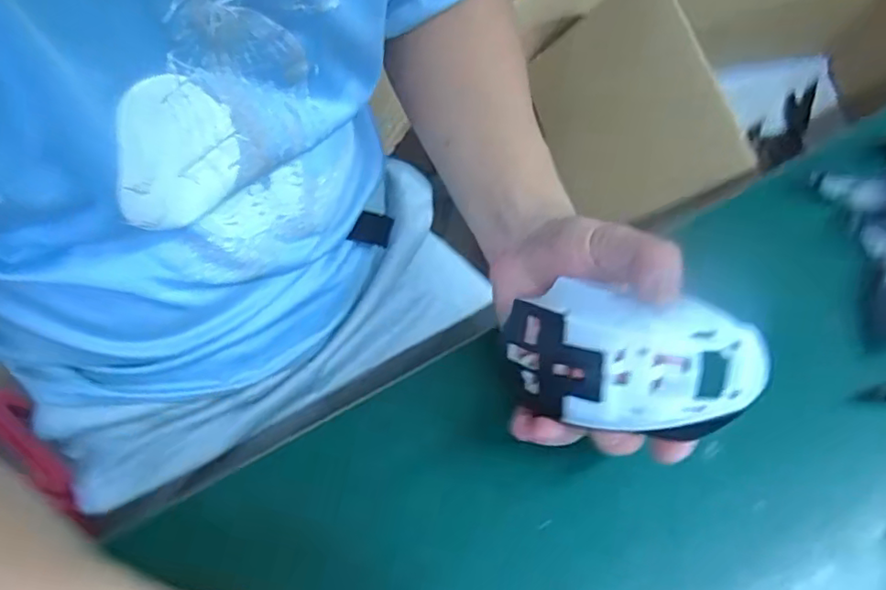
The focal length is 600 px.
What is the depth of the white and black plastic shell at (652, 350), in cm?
28.5
